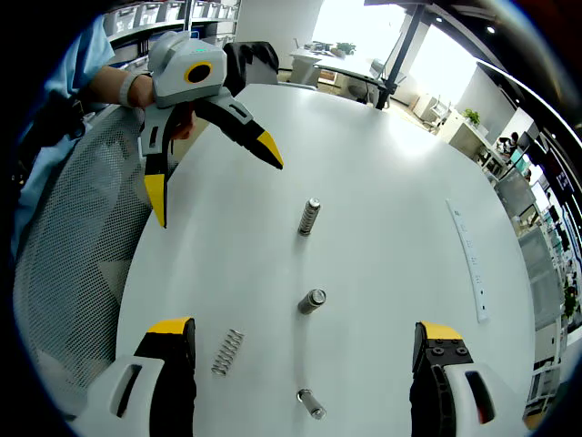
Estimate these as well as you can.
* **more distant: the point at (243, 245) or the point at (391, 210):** point at (391, 210)
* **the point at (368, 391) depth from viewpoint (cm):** 15.4
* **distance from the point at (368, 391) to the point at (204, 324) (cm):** 19.8
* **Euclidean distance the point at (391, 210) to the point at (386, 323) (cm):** 18.3
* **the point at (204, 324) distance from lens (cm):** 16.7
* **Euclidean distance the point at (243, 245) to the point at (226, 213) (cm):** 5.2
